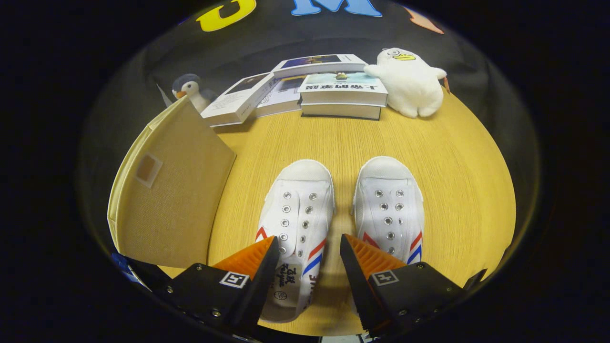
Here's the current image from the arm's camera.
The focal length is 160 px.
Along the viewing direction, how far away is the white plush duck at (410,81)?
19.2 cm from the camera.
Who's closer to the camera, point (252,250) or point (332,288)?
point (252,250)
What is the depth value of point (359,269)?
It's 8.2 cm away.
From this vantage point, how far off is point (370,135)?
It's 25.5 cm away.
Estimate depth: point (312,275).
Maybe 12.0 cm.
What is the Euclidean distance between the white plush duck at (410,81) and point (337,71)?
Just about 17.5 cm.
